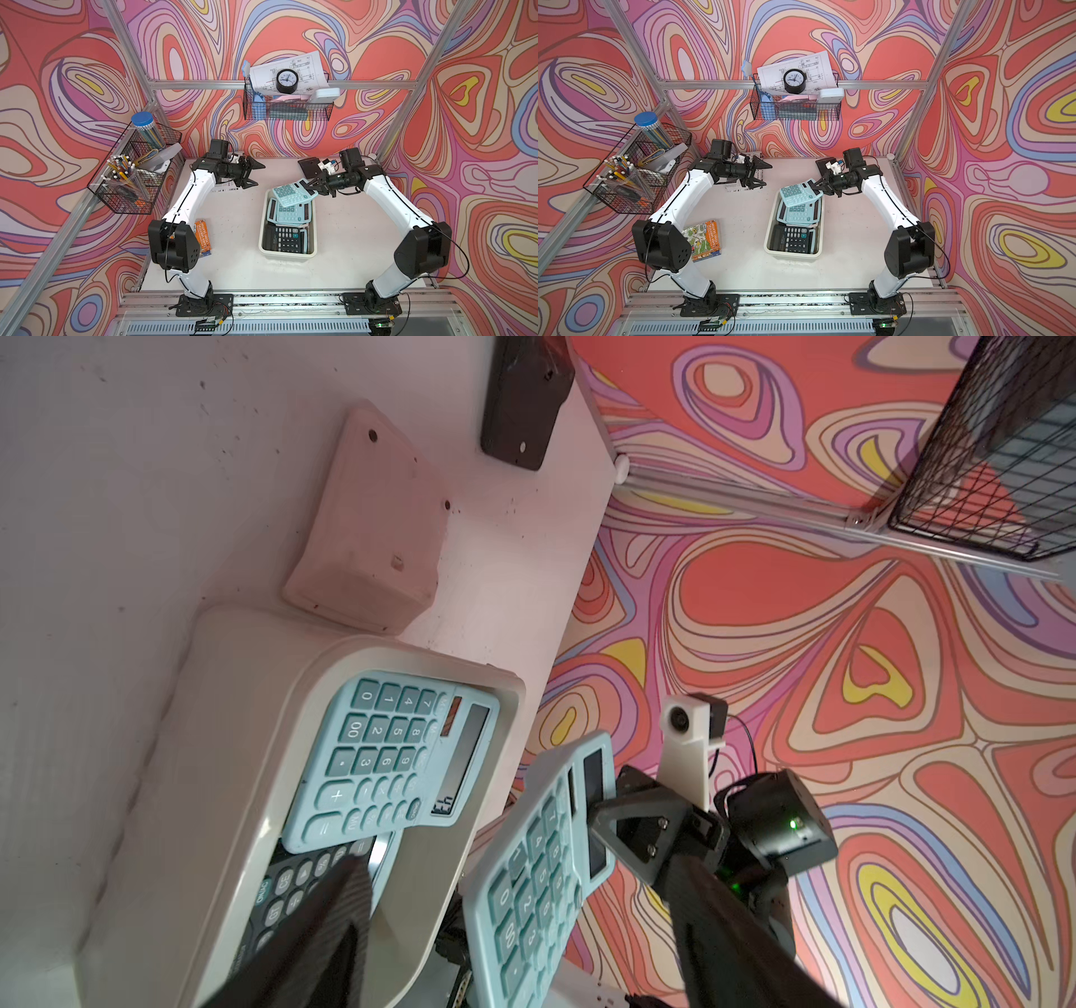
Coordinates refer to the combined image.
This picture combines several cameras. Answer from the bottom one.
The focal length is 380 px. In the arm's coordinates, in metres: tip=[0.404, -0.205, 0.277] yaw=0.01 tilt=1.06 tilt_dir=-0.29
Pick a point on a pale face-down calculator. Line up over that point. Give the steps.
Pale face-down calculator: at (373, 523)
Spot straight below the gripper: (103, 589)
Gap right in the image ≈ 0.146 m
Gap up in the image ≈ -0.014 m, ignoring height (the point only appears above the landing spot because of the viewpoint)
Image right, in the arm's axes = (cos(yaw), sin(yaw)) = (cos(0.01), sin(0.01)) = (1.000, 0.010)
Image up, in the arm's axes = (-sin(yaw), cos(yaw)) = (-0.010, 1.000)
Move = gap right × image right + gap up × image up = 0.146 × (1.000, 0.010) + (-0.014) × (-0.010, 1.000) = (0.146, -0.013) m
Goal = tip + move = (0.404, -0.205) + (0.146, -0.013) = (0.550, -0.218) m
Distance to move = √(0.146² + (-0.013)²) = 0.147 m
Already lined up (within 0.02 m)? 0.147 ≥ 0.02, so no
